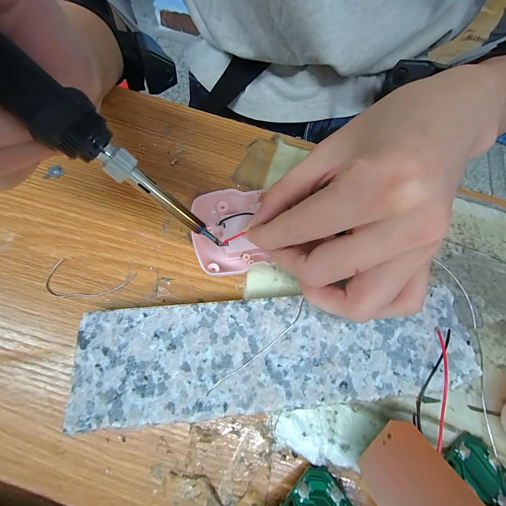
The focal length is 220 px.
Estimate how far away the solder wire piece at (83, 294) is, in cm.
13.8
